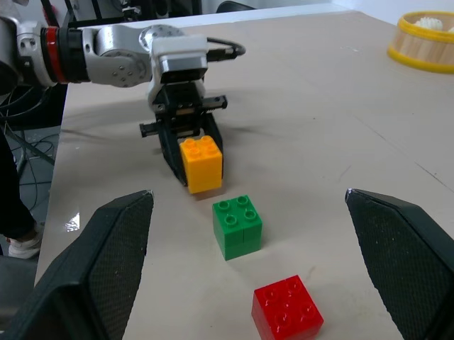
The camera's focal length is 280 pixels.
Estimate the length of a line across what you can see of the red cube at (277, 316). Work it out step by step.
True size ≈ 4.1 cm
Edge pixels: (255, 325), (314, 303)
Size in the image = √((314 − 255)² + (325 − 303)²) = 63 px
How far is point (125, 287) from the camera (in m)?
0.072
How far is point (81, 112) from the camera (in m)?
0.389
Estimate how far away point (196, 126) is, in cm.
30.2
